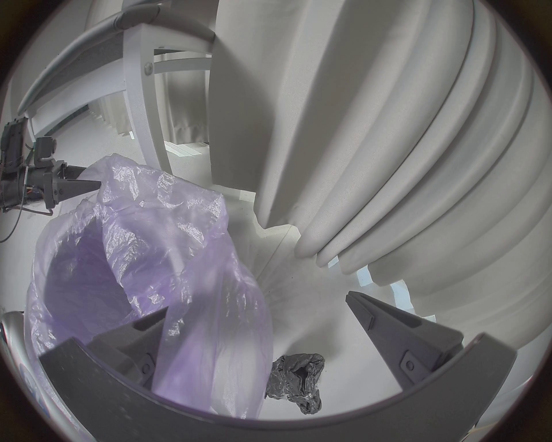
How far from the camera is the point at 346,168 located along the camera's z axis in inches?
8.01

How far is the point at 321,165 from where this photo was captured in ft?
0.825

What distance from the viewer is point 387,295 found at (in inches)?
15.49

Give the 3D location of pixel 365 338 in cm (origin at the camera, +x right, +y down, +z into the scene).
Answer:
(24.9, 32.1, 30.7)

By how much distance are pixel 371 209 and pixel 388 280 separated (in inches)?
10.82

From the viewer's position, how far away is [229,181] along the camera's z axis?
0.432 m

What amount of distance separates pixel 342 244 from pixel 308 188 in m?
0.134

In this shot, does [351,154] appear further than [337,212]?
No

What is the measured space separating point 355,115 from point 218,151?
0.323 m

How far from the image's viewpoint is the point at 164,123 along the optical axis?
0.466 metres

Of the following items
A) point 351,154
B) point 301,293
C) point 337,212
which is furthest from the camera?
point 301,293

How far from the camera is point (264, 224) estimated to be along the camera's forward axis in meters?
0.391

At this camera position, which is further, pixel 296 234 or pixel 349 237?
pixel 296 234

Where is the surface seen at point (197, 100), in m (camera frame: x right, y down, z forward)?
(-0.292, -0.456, 0.415)

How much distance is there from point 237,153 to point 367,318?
1.308 ft

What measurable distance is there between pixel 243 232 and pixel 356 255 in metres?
0.306

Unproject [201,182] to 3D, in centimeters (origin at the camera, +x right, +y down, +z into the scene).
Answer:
(-26.2, -14.0, 48.1)

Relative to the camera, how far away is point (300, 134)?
0.204m

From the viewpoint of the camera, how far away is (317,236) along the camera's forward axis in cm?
29.6

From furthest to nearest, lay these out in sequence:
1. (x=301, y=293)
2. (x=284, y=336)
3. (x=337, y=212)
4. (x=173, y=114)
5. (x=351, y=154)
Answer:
(x=173, y=114) > (x=301, y=293) > (x=284, y=336) > (x=337, y=212) > (x=351, y=154)

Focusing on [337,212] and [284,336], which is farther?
[284,336]

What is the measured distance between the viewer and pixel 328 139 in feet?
0.703

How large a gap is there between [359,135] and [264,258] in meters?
0.340
